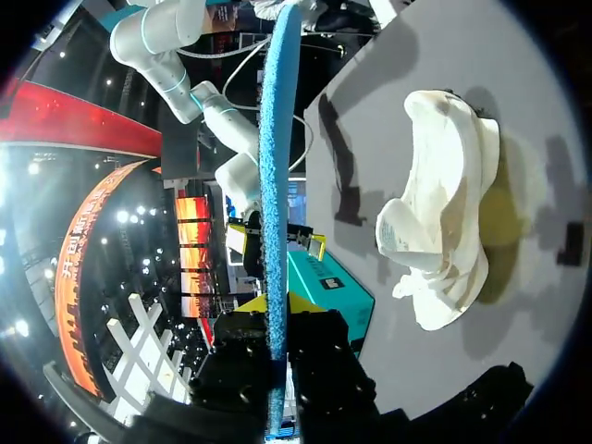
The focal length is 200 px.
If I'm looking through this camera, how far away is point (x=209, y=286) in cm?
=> approximately 595 cm
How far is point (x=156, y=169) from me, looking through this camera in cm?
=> approximately 468 cm
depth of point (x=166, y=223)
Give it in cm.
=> approximately 524 cm
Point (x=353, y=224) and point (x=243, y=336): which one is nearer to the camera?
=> point (x=243, y=336)
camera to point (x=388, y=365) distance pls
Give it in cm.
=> approximately 31 cm
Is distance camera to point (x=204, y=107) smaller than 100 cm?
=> yes
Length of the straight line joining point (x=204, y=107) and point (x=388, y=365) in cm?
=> approximately 87 cm
